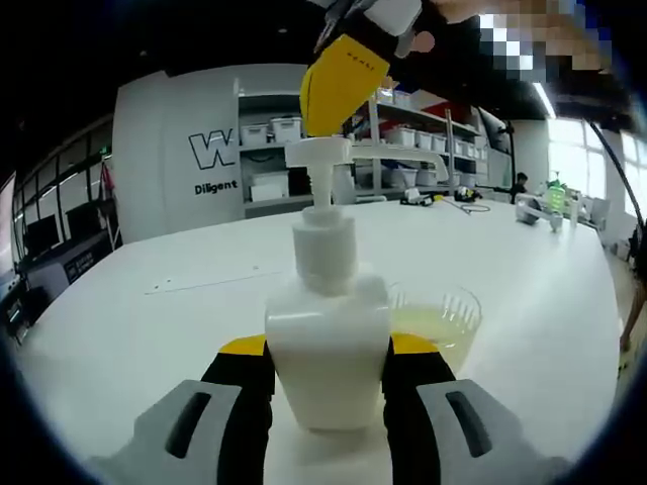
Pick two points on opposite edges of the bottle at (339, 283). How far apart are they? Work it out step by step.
Physical span ~ 4.6 cm
Endpoints: (285, 283), (384, 283)
Span in pixels = 384 - 285 = 99 px
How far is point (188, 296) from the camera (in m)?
0.325
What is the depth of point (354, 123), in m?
2.511
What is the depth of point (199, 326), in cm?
24.7
